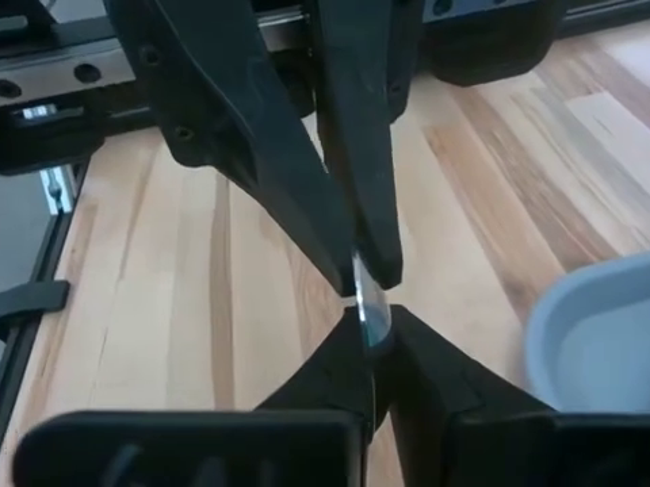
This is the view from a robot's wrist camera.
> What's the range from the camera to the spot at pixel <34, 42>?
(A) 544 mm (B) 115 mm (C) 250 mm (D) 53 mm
B
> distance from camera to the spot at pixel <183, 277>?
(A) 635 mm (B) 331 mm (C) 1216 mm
B
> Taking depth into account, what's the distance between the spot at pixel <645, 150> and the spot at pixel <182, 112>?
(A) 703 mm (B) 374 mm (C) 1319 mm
B
